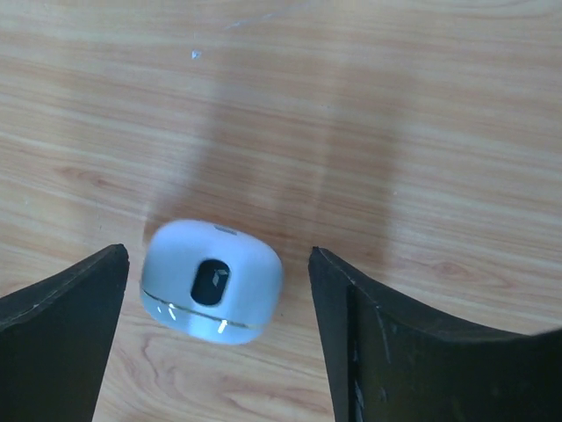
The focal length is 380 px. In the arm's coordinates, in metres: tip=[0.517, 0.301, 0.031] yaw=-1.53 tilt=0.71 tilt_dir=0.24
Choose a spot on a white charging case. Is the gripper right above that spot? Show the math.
White charging case: at (211, 286)
Spot straight below the gripper: (216, 254)
Offset right in the image: about 0.001 m
Offset up in the image: about -0.007 m
Image right, in the arm's axes = (cos(yaw), sin(yaw)) = (cos(-1.53), sin(-1.53)) = (0.041, -0.999)
Image up, in the arm's axes = (-sin(yaw), cos(yaw)) = (0.999, 0.041)
Move = offset right * image right + offset up * image up = 0.001 * (0.041, -0.999) + (-0.007) * (0.999, 0.041) = (-0.007, -0.001) m
New position = tip + move = (0.517, 0.301) + (-0.007, -0.001) = (0.510, 0.300) m
Distance to move = sqrt((-0.007)^2 + (-0.001)^2) = 0.007 m
Lined up (within 0.02 m)? 0.007 < 0.02, so yes
